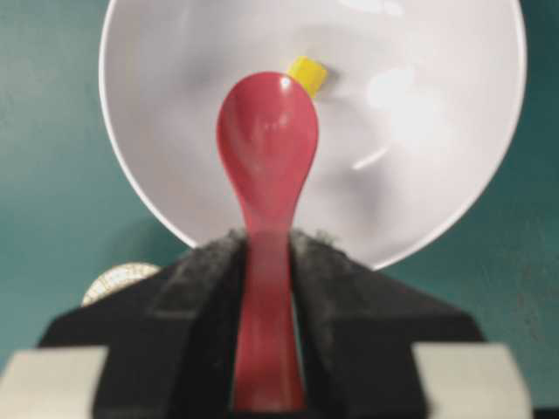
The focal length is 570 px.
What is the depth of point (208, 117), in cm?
23.9
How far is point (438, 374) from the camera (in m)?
0.075
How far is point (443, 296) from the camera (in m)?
0.263
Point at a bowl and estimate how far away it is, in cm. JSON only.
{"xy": [419, 131], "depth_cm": 23.1}
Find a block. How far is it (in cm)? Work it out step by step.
Location: (307, 73)
Endpoints: (296, 60), (322, 86)
Size in pixels = √((322 - 296)² + (86 - 60)²) = 37 px
True size ≈ 1.5 cm
Distance from the camera = focal length · true size / size in pixels = 570 · 1.5 / 37 = 23.1 cm
